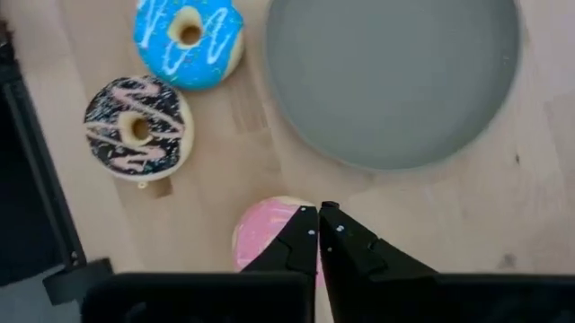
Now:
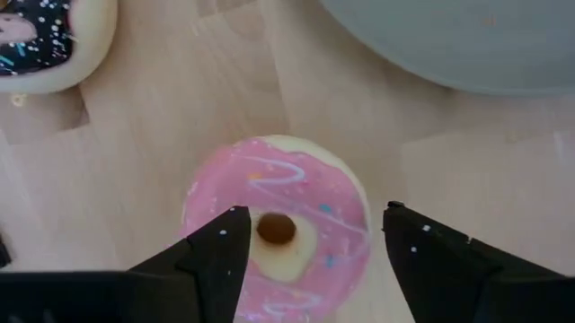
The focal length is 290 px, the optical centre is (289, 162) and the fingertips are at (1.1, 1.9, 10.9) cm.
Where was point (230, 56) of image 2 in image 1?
[254, 155]
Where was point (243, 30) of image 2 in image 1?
[261, 142]
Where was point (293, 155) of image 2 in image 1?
[292, 206]
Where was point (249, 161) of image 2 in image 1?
[270, 211]
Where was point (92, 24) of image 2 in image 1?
[187, 147]
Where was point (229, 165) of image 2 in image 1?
[260, 213]
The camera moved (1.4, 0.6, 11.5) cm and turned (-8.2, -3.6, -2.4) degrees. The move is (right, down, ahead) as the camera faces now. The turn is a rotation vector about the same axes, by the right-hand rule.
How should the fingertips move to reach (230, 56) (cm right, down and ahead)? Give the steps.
In image 1: (254, 155)
Lens distortion: small
Without the rotation = (254, 155) rotated by (8.2, 3.6, 2.4) degrees = (273, 112)
Parallax in y = 112 − 56 = 56 px
Pixels from centre = 112 − 162 = -50 px
Depth = (focal length × move down − pixels from centre × move ahead) / parallax = (290 × 0.6 − (-50) × 11.5) / 56 = (174 − (-575)) / 56 = 749 / 56 = 13.4 cm
Right of the camera = (x − centre x) × depth / focal length = (230 − 289) × 13.4 / 290 = -2.7 cm
Down from the camera = (y − centre y) × depth / focal length = (56 − 162) × 13.4 / 290 = -4.9 cm
Offset = (right, down, depth) − fingertips = (-2.7, -4.9, 13.4) − (1.1, 1.9, 10.9) = (-3.8, -6.8, 2.5) cm
Would the fingertips close on that exact spot? no
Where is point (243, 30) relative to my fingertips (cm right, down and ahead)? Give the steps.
In image 1: (261, 142)
Lens distortion: small
Without the rotation = (261, 142) rotated by (8.2, 3.6, 2.4) degrees = (281, 99)
Parallax in y = 99 − 30 = 69 px
Pixels from centre = 99 − 162 = -63 px
Depth = (focal length × move down − pixels from centre × move ahead) / parallax = (290 × 0.6 − (-63) × 11.5) / 69 = (174 − (-724.5)) / 69 = 898.5 / 69 = 13.0 cm
Right of the camera = (x − centre x) × depth / focal length = (243 − 289) × 13.0 / 290 = -2.1 cm
Down from the camera = (y − centre y) × depth / focal length = (30 − 162) × 13.0 / 290 = -5.9 cm
Offset = (right, down, depth) − fingertips = (-2.1, -5.9, 13.0) − (1.1, 1.9, 10.9) = (-3.2, -7.8, 2.1) cm
Would the fingertips close on that exact spot? no
